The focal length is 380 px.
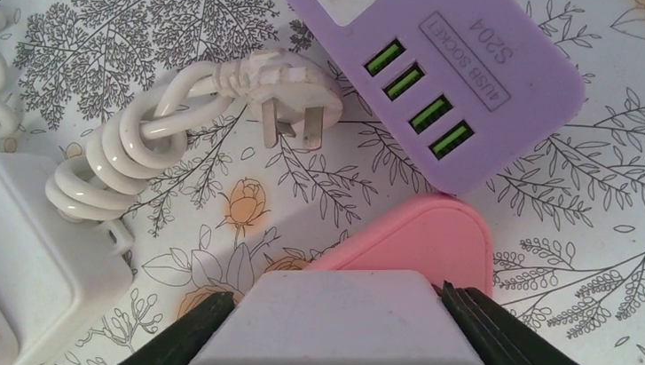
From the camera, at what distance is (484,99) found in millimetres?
103

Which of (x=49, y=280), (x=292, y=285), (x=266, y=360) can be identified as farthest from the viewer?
(x=49, y=280)

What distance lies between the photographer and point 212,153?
16.3cm

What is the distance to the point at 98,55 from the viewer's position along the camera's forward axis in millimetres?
182

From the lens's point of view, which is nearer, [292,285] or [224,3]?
[292,285]

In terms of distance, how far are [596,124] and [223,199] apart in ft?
0.461

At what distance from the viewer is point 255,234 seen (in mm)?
157

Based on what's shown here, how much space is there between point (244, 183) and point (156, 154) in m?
0.035

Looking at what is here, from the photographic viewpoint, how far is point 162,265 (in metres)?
0.171

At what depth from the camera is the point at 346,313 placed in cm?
7.9

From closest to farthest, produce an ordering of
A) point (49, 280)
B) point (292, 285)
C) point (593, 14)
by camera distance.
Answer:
1. point (292, 285)
2. point (593, 14)
3. point (49, 280)

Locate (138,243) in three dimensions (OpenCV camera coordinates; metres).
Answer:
(-0.082, 0.028, 0.175)

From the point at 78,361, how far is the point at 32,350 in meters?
0.037

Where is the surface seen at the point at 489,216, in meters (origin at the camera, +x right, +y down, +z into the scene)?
(0.058, 0.012, 0.130)

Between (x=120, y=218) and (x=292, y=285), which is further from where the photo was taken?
(x=120, y=218)

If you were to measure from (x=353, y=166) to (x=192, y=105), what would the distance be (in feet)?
0.237

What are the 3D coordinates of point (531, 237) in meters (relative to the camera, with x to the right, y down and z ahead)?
(0.071, 0.019, 0.126)

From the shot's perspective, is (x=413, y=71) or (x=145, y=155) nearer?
(x=413, y=71)

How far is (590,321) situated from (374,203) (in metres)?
0.081

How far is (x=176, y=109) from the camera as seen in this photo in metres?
0.157

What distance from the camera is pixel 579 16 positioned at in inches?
4.77

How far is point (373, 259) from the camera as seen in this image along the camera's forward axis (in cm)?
11.0

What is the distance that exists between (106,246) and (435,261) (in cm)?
14.0
